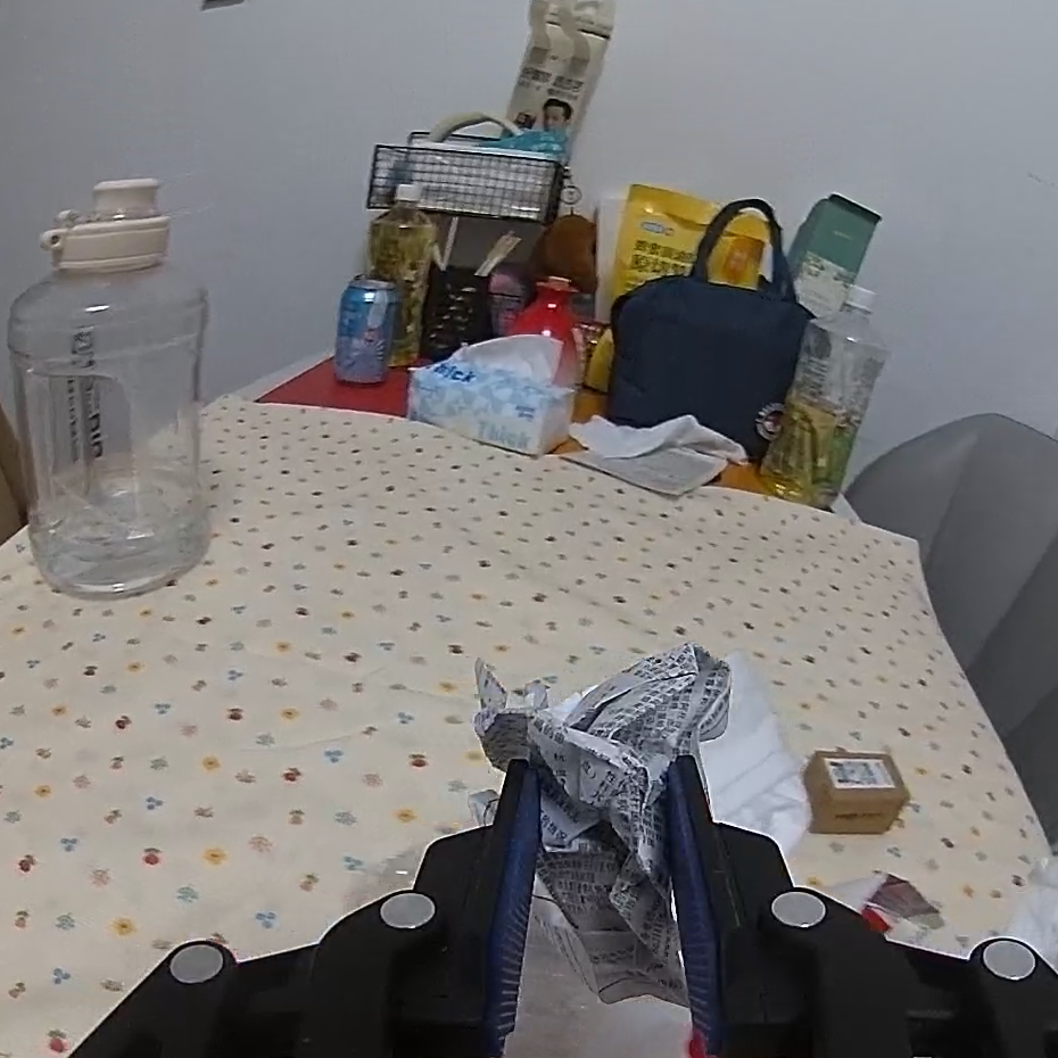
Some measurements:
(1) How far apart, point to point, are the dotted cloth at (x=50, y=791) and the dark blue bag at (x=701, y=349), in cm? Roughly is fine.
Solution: 70 cm
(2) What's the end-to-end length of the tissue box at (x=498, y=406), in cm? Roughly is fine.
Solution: 16 cm
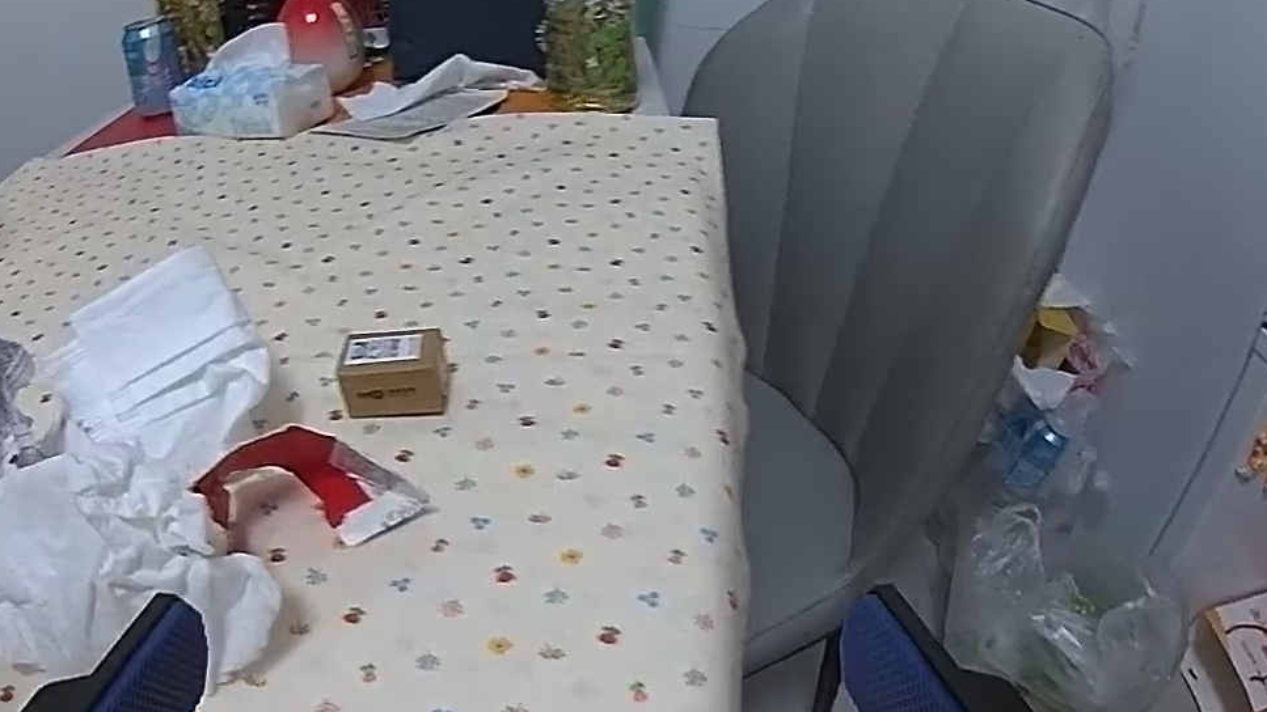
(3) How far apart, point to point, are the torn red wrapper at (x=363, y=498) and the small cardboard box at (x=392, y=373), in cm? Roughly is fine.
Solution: 6 cm
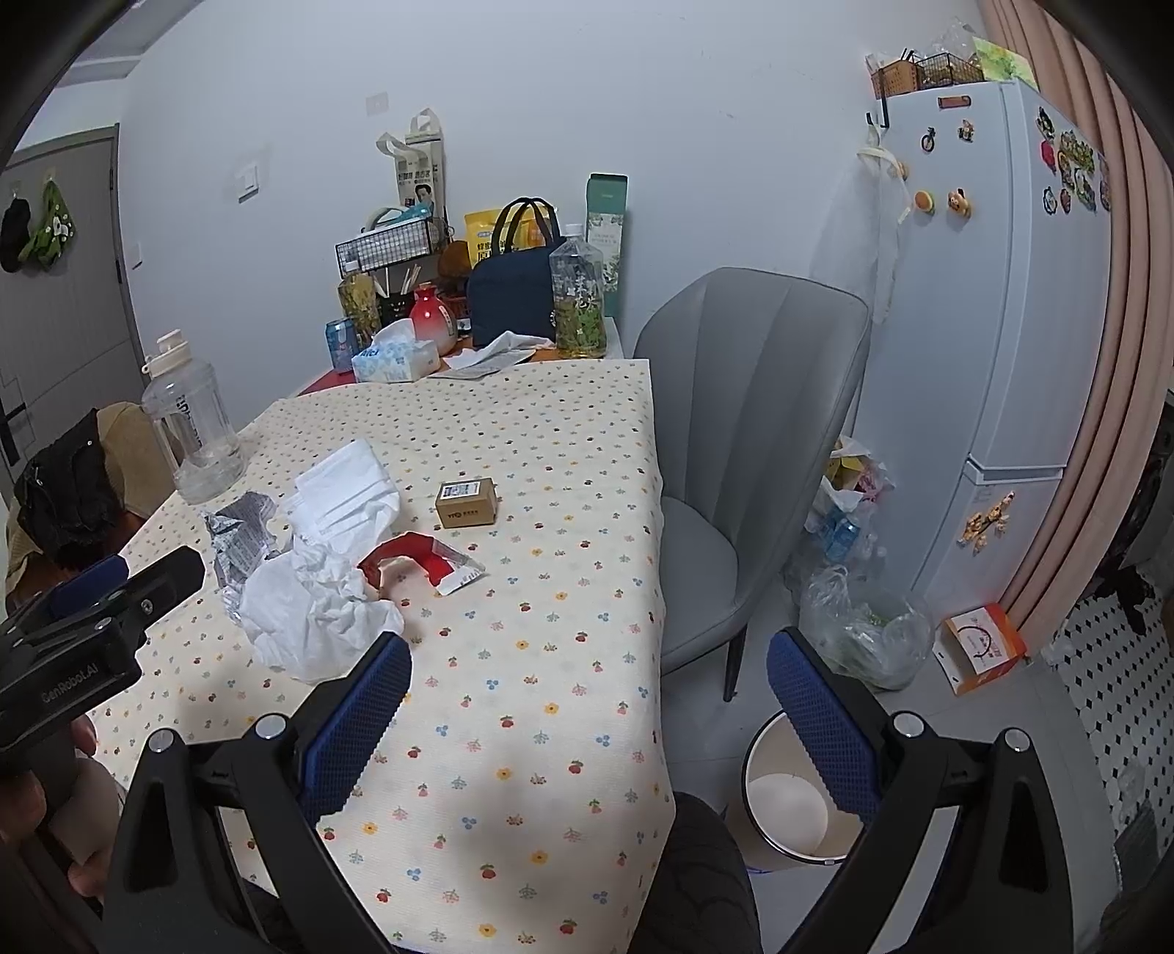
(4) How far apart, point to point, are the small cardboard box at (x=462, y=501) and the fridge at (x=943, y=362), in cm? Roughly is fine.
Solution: 104 cm
